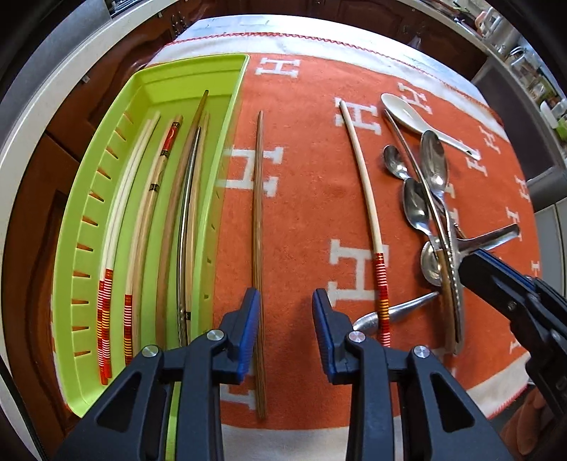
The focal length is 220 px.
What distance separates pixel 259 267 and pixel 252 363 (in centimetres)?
6.4

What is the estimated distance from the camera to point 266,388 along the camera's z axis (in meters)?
0.122

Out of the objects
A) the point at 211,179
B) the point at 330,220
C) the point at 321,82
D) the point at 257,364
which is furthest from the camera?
the point at 321,82

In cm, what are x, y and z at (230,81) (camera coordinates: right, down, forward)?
(-4.8, -14.7, 15.8)

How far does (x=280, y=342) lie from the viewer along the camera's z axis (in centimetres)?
13.1

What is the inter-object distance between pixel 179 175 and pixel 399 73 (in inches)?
12.42

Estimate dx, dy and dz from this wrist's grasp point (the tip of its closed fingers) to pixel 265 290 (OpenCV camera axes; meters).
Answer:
(-0.011, -0.003, 0.008)

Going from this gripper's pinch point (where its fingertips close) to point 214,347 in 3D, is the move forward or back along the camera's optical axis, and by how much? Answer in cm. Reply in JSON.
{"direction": "back", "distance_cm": 5.7}

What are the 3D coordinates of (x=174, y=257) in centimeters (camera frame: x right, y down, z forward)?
(-7.5, 1.1, 13.8)

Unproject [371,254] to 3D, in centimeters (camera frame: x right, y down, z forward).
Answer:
(6.4, 1.0, 14.7)

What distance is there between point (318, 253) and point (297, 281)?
0.024m

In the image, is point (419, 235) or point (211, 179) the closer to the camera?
point (211, 179)

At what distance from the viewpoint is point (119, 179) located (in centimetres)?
14.6

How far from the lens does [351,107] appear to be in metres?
0.180

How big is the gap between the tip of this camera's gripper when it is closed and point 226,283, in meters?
0.037

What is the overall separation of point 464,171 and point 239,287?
0.263 m

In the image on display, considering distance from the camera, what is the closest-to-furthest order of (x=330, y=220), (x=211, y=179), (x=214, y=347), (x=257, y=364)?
(x=214, y=347) → (x=211, y=179) → (x=257, y=364) → (x=330, y=220)

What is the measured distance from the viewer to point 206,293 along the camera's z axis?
11.2 centimetres

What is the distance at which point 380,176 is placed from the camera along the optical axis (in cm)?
16.3

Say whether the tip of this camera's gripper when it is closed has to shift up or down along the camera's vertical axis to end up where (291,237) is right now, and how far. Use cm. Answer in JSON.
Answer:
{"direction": "up", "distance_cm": 3.7}

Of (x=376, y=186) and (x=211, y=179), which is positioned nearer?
(x=211, y=179)

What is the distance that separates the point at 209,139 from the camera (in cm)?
16.0

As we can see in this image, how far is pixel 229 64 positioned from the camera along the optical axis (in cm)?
14.0

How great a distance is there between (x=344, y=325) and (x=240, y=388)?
9.0 cm

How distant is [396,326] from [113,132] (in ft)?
0.905

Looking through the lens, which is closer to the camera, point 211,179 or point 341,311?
point 211,179

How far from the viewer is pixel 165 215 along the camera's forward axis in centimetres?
14.5
